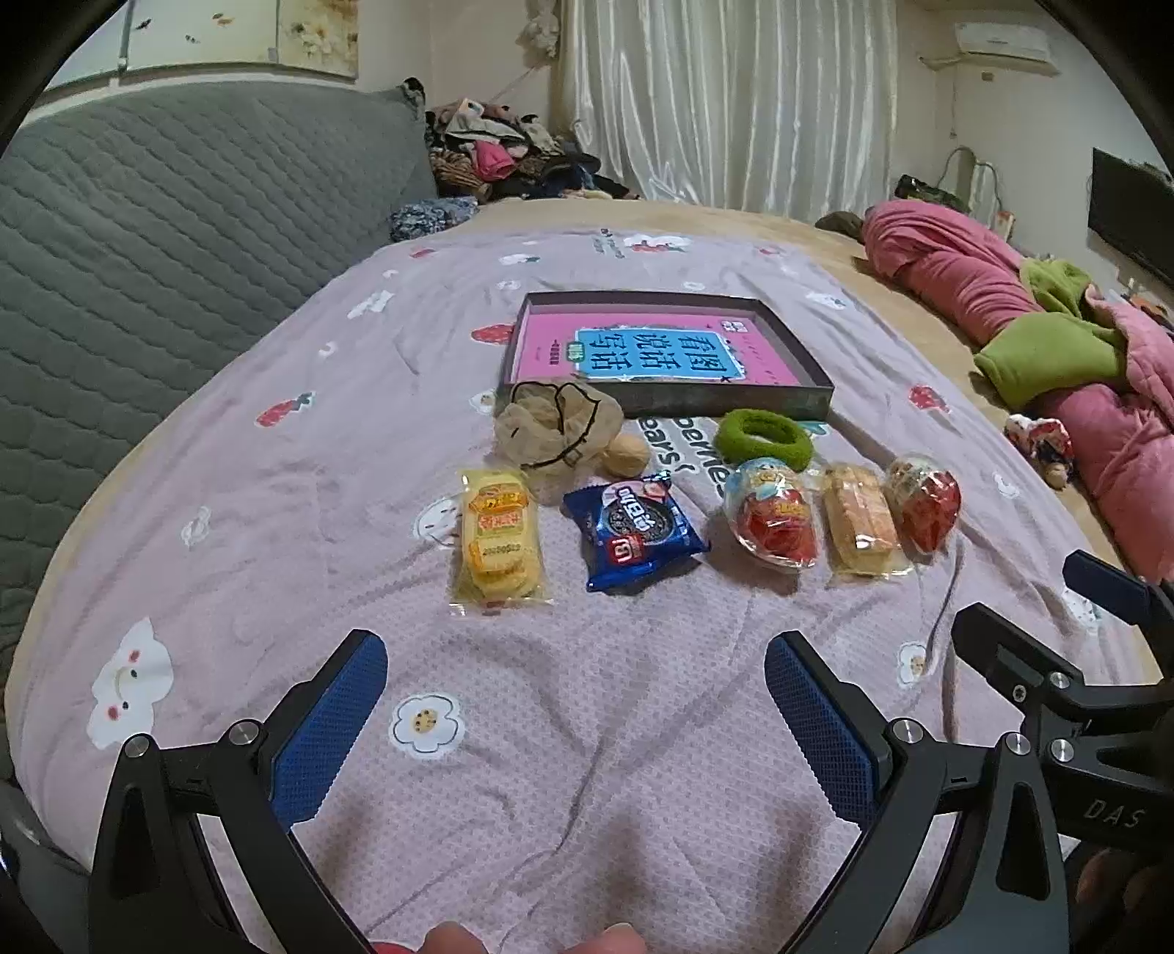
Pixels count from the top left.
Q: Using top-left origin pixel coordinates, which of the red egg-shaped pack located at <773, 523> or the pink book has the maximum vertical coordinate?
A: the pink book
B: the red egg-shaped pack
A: B
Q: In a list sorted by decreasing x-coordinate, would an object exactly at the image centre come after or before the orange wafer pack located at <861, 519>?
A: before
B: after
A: B
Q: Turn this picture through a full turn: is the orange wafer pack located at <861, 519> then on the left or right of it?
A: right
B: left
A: A
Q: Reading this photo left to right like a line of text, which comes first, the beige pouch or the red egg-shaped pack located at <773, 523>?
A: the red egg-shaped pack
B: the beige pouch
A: B
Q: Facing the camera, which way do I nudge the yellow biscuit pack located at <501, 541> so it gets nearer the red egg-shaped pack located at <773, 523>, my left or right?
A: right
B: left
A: B
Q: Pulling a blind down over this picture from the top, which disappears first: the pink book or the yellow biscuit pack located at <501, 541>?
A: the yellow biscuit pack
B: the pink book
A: B
